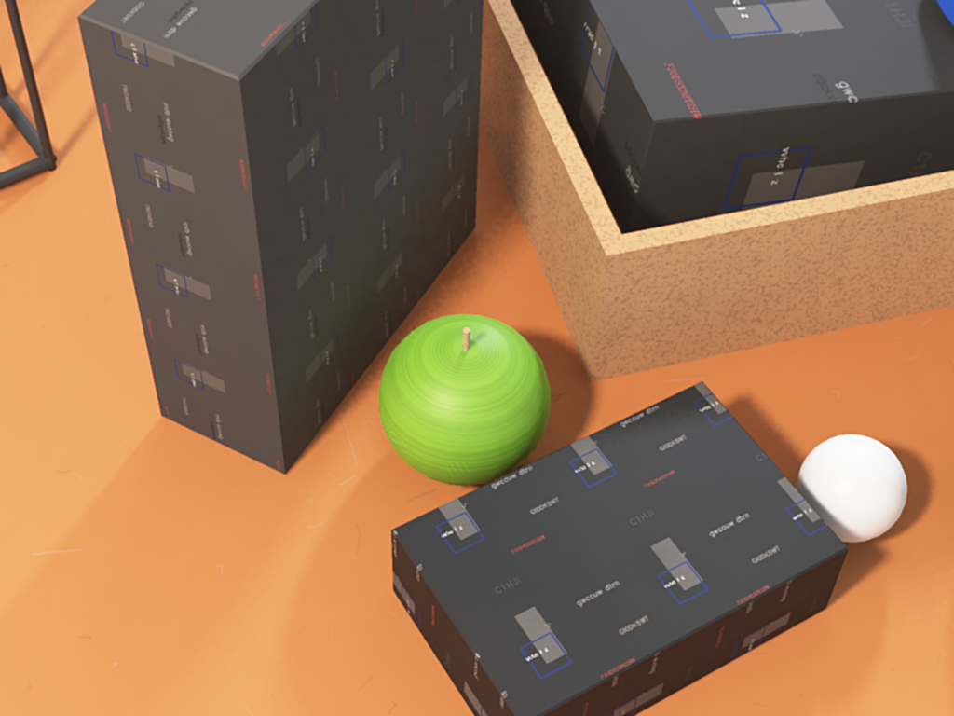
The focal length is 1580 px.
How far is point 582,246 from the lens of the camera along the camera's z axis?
2.020 feet

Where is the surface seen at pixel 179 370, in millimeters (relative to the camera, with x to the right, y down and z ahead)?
(-112, 5, 595)

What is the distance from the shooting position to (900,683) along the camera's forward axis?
56.0 cm

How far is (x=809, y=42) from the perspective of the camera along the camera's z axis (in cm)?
67.2

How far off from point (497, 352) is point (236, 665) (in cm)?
14.5

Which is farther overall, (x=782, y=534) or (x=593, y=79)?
(x=593, y=79)

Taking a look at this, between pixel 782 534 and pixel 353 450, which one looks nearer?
pixel 782 534

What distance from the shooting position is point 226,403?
594 millimetres

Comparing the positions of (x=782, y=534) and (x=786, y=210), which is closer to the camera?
(x=782, y=534)

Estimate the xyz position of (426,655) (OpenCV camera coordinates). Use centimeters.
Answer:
(-1.8, 10.6, 56.3)

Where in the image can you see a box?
(282, 192)

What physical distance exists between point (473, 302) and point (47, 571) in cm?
20.7

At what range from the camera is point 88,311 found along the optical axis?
662 mm

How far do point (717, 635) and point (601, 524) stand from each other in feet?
0.179

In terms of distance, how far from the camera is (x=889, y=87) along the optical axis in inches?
25.91

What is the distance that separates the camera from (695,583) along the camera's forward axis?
53.6 cm

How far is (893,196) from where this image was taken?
611mm

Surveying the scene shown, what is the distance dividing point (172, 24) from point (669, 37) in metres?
0.258
